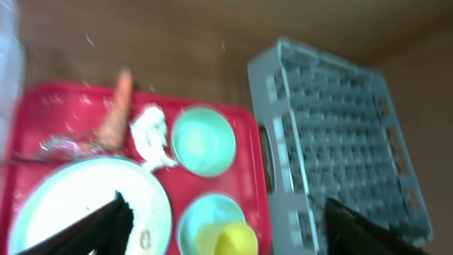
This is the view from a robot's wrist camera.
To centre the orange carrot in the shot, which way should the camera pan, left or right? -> left
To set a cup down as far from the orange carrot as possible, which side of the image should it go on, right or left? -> right
